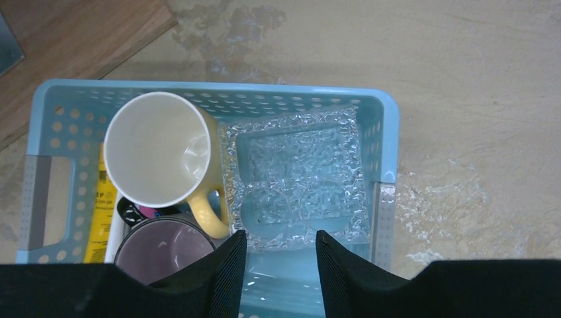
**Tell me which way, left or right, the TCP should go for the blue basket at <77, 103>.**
Looks like left.

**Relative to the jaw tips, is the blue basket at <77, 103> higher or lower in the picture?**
In the picture, the blue basket at <77, 103> appears higher than the jaw tips.

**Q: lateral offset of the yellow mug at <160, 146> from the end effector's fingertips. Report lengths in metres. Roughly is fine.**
0.11 m to the left or so.

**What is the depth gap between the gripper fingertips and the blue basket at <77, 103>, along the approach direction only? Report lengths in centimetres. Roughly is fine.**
Roughly 15 cm ahead of the tips.

